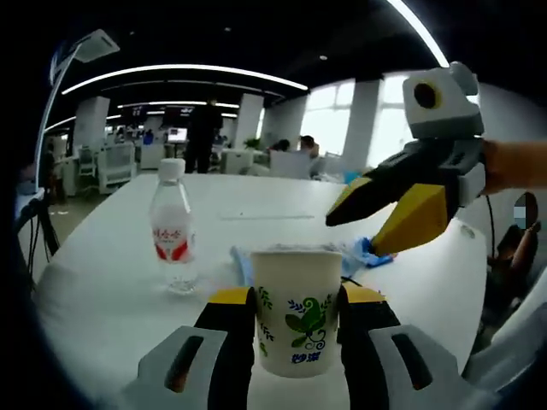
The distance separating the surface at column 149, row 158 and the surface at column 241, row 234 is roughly 4619mm.
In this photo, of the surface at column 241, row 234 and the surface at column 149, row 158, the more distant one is the surface at column 149, row 158.
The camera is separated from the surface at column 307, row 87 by 3741mm.
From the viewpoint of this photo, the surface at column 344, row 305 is 88mm away.
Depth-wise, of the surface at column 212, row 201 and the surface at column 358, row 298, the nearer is the surface at column 358, row 298.
